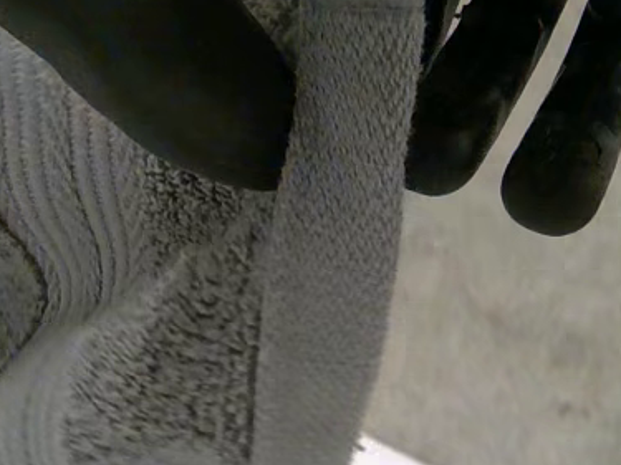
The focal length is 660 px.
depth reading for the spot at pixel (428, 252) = 62 cm
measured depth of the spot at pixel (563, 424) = 58 cm
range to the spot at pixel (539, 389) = 59 cm
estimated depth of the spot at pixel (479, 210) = 61 cm
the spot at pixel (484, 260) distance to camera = 61 cm
